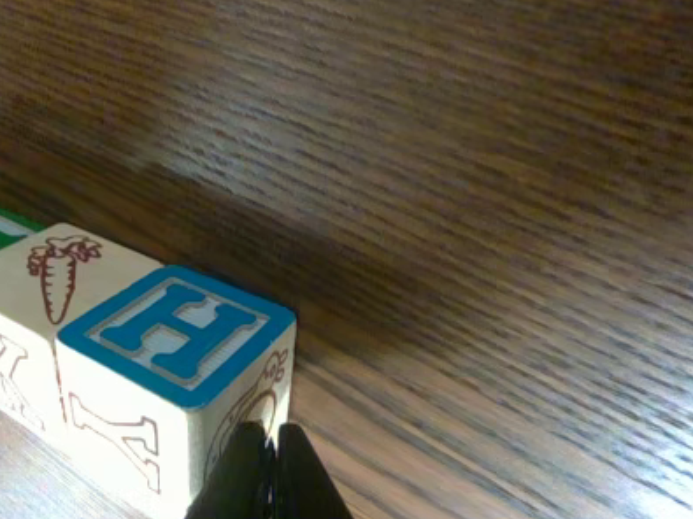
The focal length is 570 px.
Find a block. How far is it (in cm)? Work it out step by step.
Pixel: (176, 355)
Edges: (85, 459), (254, 296)
Apparent size = √((254 - 85)² + (459 - 296)²) = 235 px
Real size ≈ 4.0 cm
Depth = focal length · real size / apparent size = 570 · 4.0 / 235 = 9.7 cm
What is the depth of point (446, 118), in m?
0.07
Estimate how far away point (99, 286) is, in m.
0.10
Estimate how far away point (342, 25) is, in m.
0.08
